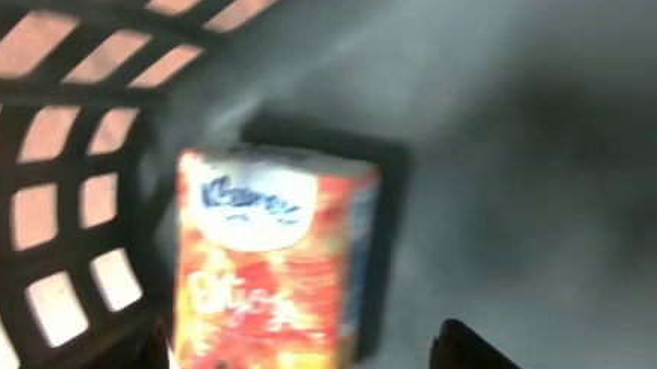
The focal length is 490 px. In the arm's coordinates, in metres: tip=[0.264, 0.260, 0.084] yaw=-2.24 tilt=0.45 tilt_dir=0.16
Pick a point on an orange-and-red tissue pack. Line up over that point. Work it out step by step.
Orange-and-red tissue pack: at (271, 280)
Spot straight below the gripper: (340, 282)
Gap right in the image ≈ -0.018 m
Gap up in the image ≈ -0.001 m
Image right, in the arm's axes = (cos(yaw), sin(yaw)) = (cos(-2.24), sin(-2.24)) = (-0.620, -0.784)
Image up, in the arm's axes = (-sin(yaw), cos(yaw)) = (0.784, -0.620)
Move = gap right × image right + gap up × image up = -0.018 × (-0.620, -0.784) + (-0.001) × (0.784, -0.620) = (0.010, 0.015) m
Target = tip + move = (0.264, 0.260) + (0.010, 0.015) = (0.274, 0.275) m
Distance to move = √(0.010² + 0.015²) = 0.018 m
Lined up before moving (within 0.02 m)? 0.018 < 0.02, so yes
